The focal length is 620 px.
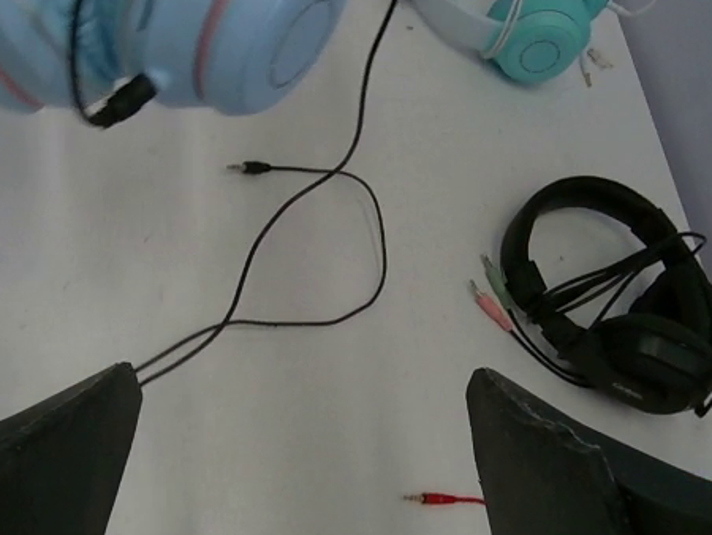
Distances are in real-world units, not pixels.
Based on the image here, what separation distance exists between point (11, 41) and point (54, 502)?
14.5 cm

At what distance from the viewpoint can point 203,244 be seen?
39.9 cm

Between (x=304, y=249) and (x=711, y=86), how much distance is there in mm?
444

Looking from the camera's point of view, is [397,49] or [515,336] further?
[397,49]

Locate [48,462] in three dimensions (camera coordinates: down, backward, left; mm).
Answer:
(32, -98, 51)

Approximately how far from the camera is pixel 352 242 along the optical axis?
44.6 centimetres

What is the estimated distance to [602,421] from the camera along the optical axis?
1.523 ft

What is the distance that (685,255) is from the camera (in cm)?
50.2

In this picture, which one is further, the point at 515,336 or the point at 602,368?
the point at 515,336

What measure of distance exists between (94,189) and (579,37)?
41.8 centimetres

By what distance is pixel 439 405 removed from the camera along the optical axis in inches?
16.37

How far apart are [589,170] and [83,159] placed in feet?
1.418

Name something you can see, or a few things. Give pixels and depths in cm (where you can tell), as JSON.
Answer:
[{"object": "red plug", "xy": [446, 499], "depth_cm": 38.6}, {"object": "thin black cable", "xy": [277, 217]}]

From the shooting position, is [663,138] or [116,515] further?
[663,138]

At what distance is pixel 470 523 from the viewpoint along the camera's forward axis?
38.7 cm

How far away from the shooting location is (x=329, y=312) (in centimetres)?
41.5

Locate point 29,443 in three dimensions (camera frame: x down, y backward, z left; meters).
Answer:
(0.027, -0.092, 0.051)

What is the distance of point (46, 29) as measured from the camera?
0.608ft
